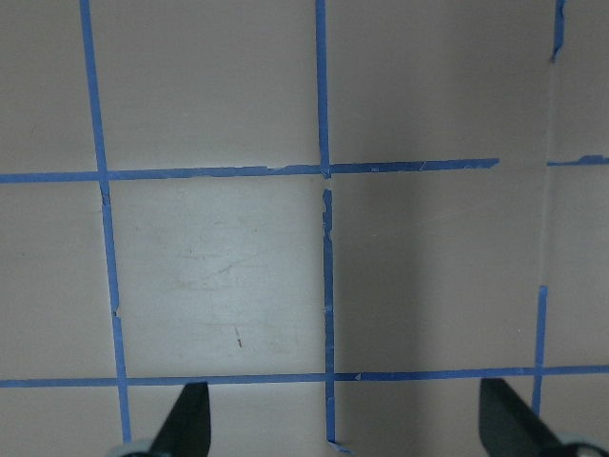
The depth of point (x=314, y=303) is 19.6 in.
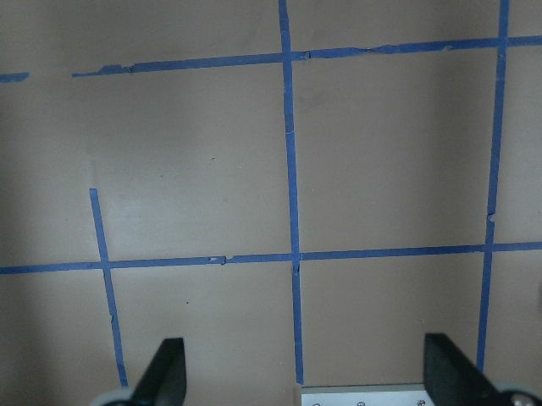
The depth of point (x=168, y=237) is 19.6 in.
